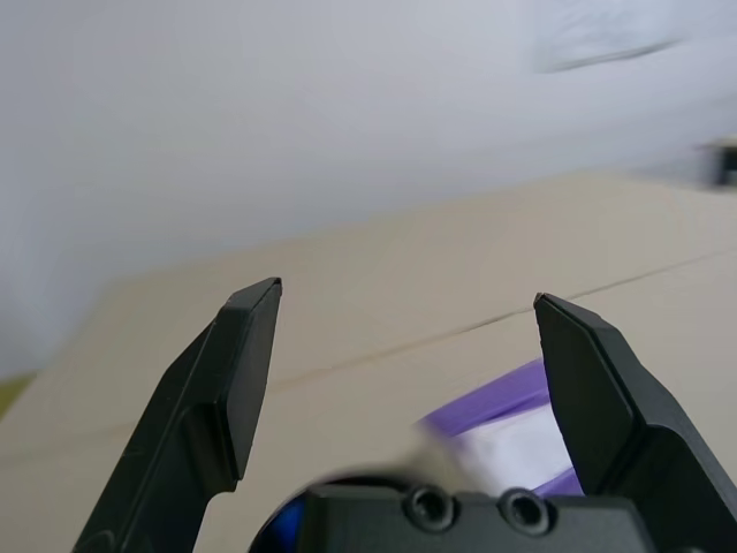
<question>Which lies at the greater depth: the surface at 141,327 or the surface at 154,272?</question>
<answer>surface at 154,272</answer>
<question>The surface at 81,396 is how far from the camera, in cm?</question>
<answer>51.6</answer>
<question>Say which is more distant from the camera: the surface at 560,454 or the surface at 128,169.</question>
<answer>surface at 128,169</answer>
<question>what is distance between the surface at 141,327 and the surface at 560,454
(in cm)</question>
<answer>60.7</answer>
<question>Does the camera see the surface at 378,318 at a greater distance than the surface at 355,21? (Y/N)</question>
<answer>N</answer>
<question>Between the surface at 378,318 and the surface at 154,272, how far is it, in cm?</question>
<answer>54.9</answer>
